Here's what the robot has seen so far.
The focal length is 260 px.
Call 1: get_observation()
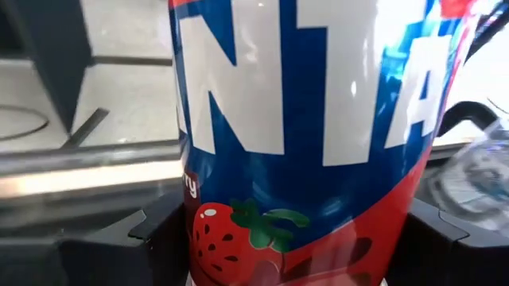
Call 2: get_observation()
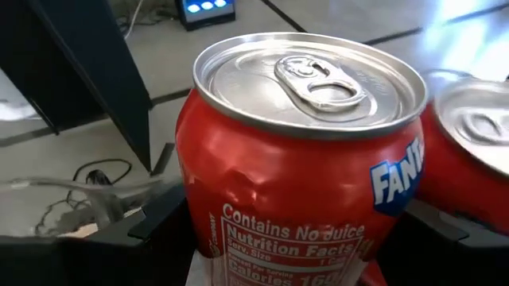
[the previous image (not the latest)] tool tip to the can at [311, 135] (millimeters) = 62
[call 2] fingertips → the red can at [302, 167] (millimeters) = 53
